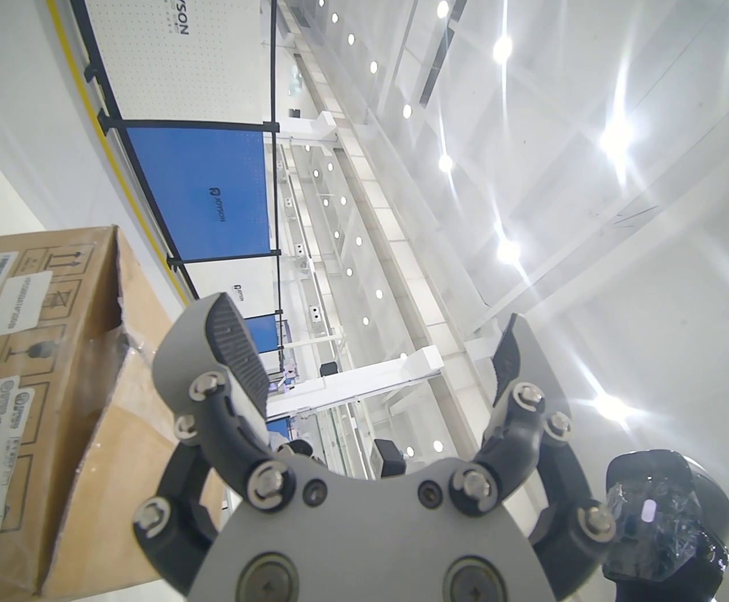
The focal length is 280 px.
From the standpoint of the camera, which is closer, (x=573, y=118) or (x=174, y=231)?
(x=174, y=231)

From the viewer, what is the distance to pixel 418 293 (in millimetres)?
6184

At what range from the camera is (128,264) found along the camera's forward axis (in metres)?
0.224

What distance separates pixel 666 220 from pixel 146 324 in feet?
15.417

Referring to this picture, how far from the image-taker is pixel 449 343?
580.3cm

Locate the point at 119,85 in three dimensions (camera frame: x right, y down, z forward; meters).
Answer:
(-1.545, -1.351, 1.599)

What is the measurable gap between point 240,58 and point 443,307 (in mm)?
5324

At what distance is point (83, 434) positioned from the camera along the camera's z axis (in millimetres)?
142

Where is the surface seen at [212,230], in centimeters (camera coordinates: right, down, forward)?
(-153.2, -70.8, 273.9)

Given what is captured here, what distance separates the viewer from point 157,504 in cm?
6.6

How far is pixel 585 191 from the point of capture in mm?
3572

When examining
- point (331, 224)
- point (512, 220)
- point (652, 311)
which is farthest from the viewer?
point (331, 224)

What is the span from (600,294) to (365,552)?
4.903 m

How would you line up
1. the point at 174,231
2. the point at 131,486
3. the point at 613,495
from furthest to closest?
the point at 174,231
the point at 613,495
the point at 131,486

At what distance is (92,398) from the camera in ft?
0.506

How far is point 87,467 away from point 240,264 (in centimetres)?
343.6

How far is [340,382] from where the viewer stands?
6197 millimetres

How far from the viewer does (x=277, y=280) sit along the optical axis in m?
3.705

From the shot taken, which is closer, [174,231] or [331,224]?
[174,231]

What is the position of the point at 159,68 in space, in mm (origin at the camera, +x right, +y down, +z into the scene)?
(-1282, -1442, 1595)

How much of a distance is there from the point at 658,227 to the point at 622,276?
0.721 meters

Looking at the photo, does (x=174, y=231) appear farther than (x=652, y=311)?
No

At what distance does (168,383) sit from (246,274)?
366.9 cm
